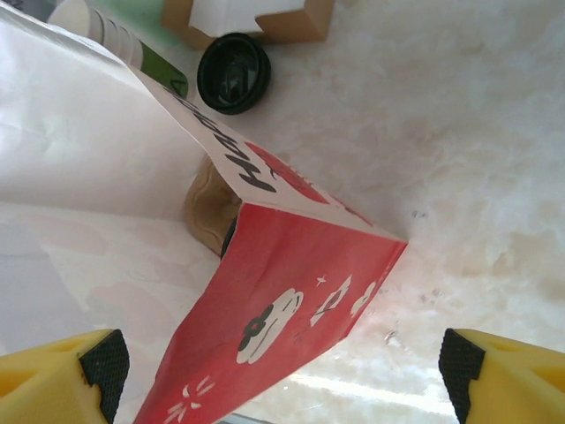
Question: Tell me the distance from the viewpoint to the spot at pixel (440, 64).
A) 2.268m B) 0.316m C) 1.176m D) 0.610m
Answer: B) 0.316m

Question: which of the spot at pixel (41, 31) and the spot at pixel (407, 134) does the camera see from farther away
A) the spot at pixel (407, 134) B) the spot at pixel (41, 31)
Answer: A) the spot at pixel (407, 134)

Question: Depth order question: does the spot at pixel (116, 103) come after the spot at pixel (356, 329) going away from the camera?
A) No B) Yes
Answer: A) No

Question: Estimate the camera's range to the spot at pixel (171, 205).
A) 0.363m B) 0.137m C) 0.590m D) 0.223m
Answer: A) 0.363m

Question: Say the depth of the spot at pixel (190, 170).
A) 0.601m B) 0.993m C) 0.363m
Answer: C) 0.363m

